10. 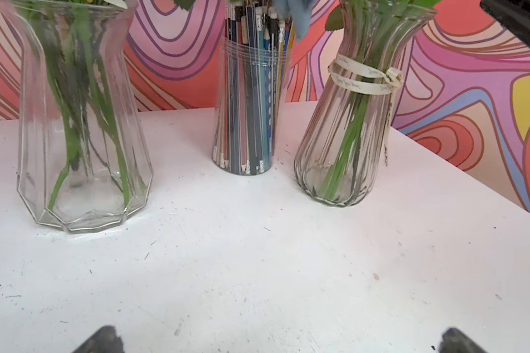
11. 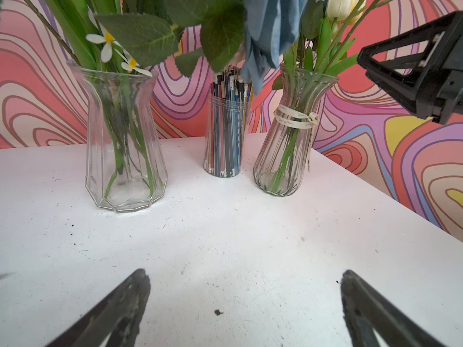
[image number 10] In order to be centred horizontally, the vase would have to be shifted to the right.
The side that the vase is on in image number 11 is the left.
